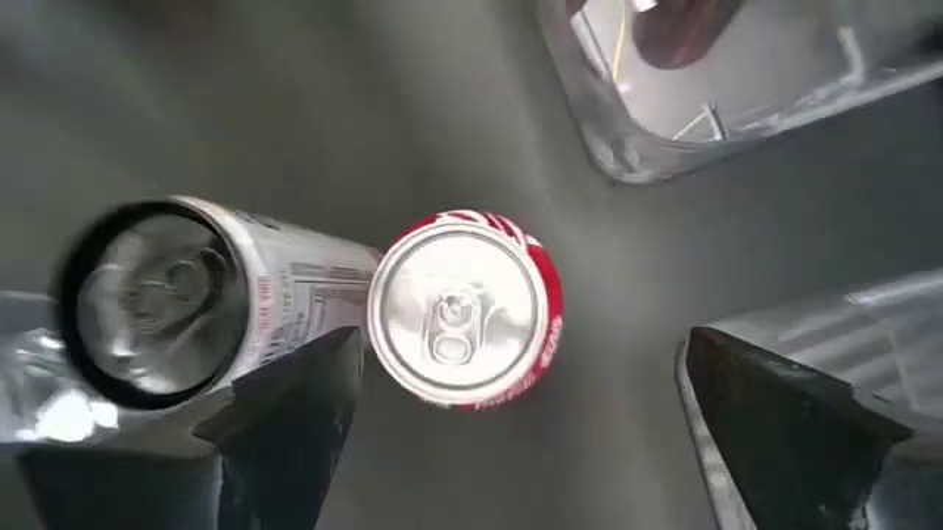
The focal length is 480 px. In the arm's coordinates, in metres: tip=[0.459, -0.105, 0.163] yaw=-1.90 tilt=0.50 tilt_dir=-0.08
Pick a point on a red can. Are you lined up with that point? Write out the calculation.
Red can: pixel (464, 309)
Spot straight below the gripper: (528, 345)
Offset right in the picture ≈ -0.018 m
Offset up in the picture ≈ 0.010 m
Picture right, in the arm's axes = (cos(yaw), sin(yaw)) = (cos(-1.90), sin(-1.90)) = (-0.323, -0.946)
Picture up, in the arm's axes = (-sin(yaw), cos(yaw)) = (0.946, -0.323)
Move = offset right × picture right + offset up × picture up = -0.018 × (-0.323, -0.946) + 0.010 × (0.946, -0.323) = (0.015, 0.014) m
New position = tip + move = (0.459, -0.105) + (0.015, 0.014) = (0.474, -0.091) m
Distance to move = √(0.015² + 0.014²) = 0.021 m
Lined up (within 0.02 m)? 0.021 ≥ 0.02, so no
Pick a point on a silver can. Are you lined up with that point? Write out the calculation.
Silver can: pixel (177, 317)
Spot straight below the gripper: (528, 345)
Offset right in the picture ≈ -0.090 m
Offset up in the picture ≈ 0.006 m
Picture right, in the arm's axes = (cos(yaw), sin(yaw)) = (cos(-1.90), sin(-1.90)) = (-0.323, -0.946)
Picture up, in the arm's axes = (-sin(yaw), cos(yaw)) = (0.946, -0.323)
Move = offset right × picture right + offset up × picture up = -0.090 × (-0.323, -0.946) + 0.006 × (0.946, -0.323) = (0.035, 0.083) m
New position = tip + move = (0.459, -0.105) + (0.035, 0.083) = (0.494, -0.022) m
Distance to move = √(0.035² + 0.083²) = 0.090 m
Lined up (within 0.02 m)? 0.090 ≥ 0.02, so no
